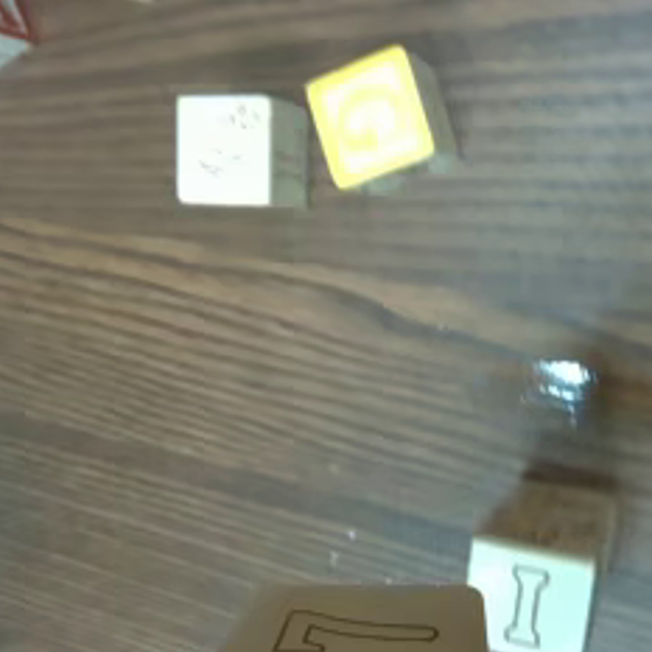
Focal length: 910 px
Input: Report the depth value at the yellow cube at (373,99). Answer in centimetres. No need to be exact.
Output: Around 24 cm.
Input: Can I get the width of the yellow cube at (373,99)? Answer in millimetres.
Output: 34 mm
